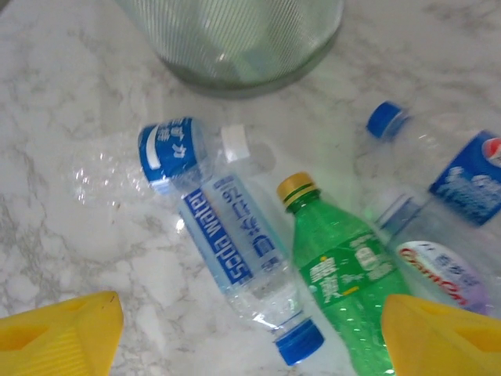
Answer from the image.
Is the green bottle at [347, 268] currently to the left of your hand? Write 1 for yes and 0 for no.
0
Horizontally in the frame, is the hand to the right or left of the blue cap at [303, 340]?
left
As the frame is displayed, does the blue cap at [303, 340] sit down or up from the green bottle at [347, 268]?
down
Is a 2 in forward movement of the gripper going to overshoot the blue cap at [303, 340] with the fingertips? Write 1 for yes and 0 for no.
0
